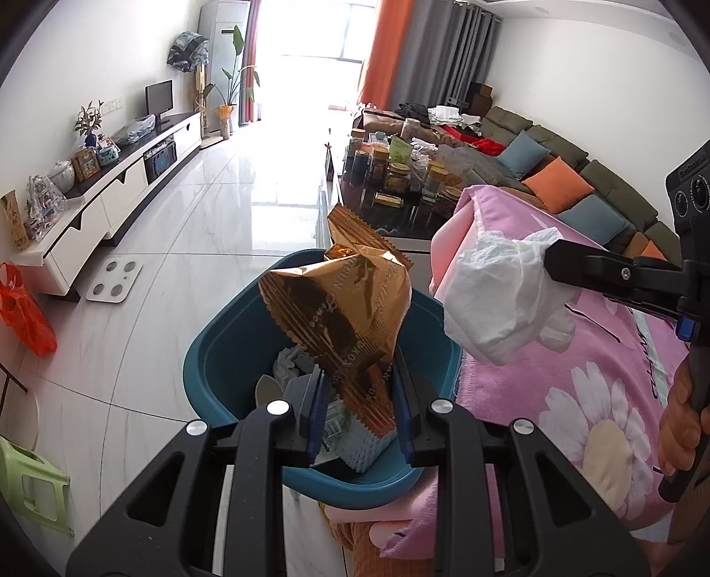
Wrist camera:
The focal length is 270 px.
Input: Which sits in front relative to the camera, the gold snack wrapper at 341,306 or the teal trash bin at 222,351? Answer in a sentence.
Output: The closer one is the gold snack wrapper.
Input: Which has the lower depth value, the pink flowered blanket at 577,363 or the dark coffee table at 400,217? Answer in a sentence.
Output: The pink flowered blanket is closer.
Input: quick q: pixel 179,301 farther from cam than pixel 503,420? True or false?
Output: True.
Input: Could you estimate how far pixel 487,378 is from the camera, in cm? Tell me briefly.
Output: About 14.9 cm from the camera.
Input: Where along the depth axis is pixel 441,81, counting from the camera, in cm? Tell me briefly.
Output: Approximately 261.9 cm.
